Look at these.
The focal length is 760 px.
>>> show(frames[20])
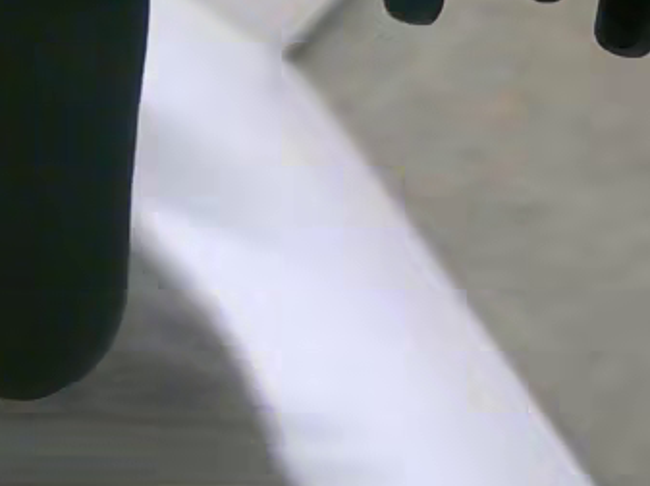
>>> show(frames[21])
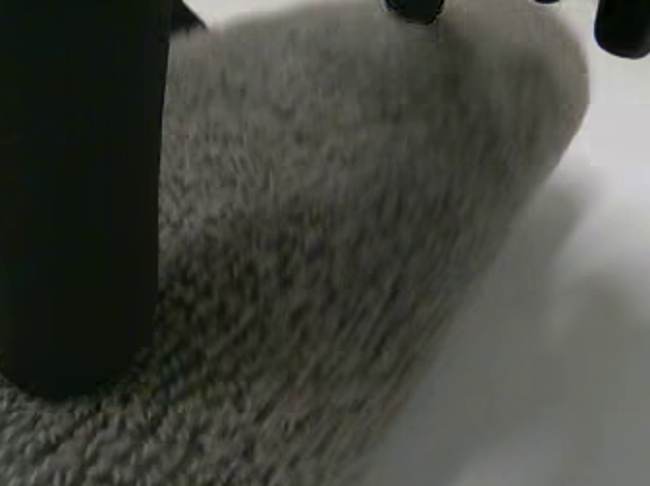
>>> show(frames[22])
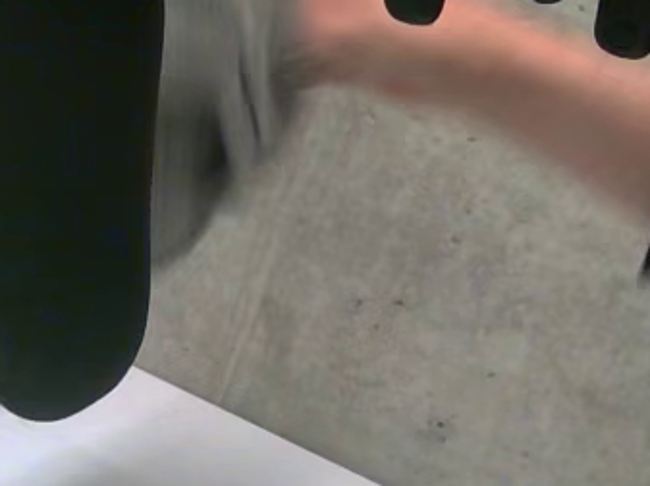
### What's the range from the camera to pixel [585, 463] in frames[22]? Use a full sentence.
The distance from the camera to pixel [585, 463] in frames[22] comes out to 25.6 inches.

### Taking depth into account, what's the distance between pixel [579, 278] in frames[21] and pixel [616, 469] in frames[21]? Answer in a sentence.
The actual distance between pixel [579, 278] in frames[21] and pixel [616, 469] in frames[21] is close to 3.4 inches.

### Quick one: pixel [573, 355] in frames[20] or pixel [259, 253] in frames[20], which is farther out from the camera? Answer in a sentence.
Between pixel [259, 253] in frames[20] and pixel [573, 355] in frames[20], the one lying at greater depth is pixel [573, 355] in frames[20].

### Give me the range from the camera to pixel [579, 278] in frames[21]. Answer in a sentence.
The distance from the camera to pixel [579, 278] in frames[21] is 10.2 inches.

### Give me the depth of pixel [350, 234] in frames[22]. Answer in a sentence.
From the lens, pixel [350, 234] in frames[22] is about 27.7 inches away.

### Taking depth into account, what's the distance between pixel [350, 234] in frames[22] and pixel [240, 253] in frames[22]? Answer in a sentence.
Taking depth into account, pixel [350, 234] in frames[22] and pixel [240, 253] in frames[22] are 4.4 inches apart.

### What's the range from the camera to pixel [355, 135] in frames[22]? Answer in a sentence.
The distance from the camera to pixel [355, 135] in frames[22] is 27.4 inches.

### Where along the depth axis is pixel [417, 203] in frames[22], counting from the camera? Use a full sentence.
The distance from the camera to pixel [417, 203] in frames[22] comes out to 26.8 inches.

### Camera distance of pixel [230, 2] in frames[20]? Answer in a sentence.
As far as I can tell, pixel [230, 2] in frames[20] is 31.9 inches from the camera.

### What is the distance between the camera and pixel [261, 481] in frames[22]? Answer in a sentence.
Along the camera's viewing axis, pixel [261, 481] in frames[22] is 25.5 inches out.

